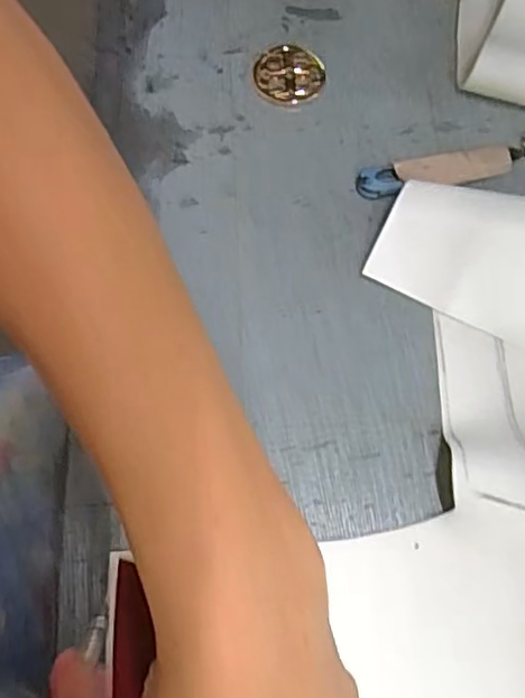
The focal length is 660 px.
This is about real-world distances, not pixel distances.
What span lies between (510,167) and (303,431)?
0.20m

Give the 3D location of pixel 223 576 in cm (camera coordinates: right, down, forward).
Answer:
(-1.0, 6.1, 18.1)

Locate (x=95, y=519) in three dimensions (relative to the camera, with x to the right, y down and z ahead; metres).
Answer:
(-0.078, 0.080, 0.317)

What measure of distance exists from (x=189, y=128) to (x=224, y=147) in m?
0.03

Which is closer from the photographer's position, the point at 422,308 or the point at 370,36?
the point at 422,308

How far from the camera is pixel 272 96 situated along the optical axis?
16.03 inches

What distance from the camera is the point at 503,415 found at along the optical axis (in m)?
0.33

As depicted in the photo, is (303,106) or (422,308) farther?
(303,106)

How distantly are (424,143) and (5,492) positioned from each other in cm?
35.0

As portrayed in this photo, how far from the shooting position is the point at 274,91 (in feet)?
1.34

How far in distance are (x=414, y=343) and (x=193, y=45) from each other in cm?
24.1

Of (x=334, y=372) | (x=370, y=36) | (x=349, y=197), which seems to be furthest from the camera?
(x=370, y=36)

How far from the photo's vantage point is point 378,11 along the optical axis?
434 millimetres

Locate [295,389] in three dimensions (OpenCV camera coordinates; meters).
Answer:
(0.017, 0.021, 0.341)

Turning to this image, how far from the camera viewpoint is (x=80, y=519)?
0.32 metres

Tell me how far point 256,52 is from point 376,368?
0.23 metres

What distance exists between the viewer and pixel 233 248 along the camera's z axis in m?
0.37

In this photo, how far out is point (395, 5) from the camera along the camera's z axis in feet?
1.44

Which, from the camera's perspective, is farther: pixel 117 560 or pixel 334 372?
pixel 334 372

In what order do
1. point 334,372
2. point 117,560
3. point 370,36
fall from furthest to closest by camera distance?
point 370,36, point 334,372, point 117,560

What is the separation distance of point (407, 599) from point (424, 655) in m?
0.02

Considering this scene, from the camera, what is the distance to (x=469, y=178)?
37.9 centimetres

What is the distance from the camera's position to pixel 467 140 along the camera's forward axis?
0.40 metres
